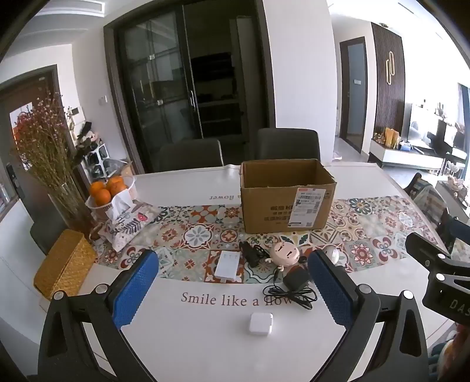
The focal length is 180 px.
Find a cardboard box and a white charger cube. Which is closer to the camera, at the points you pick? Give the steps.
Cardboard box: at (273, 204), depth: about 42.9 cm
White charger cube: at (260, 321), depth: about 28.0 cm
Comparison: 28.0 < 42.9
Closer to the camera: white charger cube
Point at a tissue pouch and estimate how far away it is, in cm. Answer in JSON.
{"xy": [119, 231], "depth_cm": 48.3}
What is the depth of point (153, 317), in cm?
31.9
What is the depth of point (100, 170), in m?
1.656
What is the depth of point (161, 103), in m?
1.540
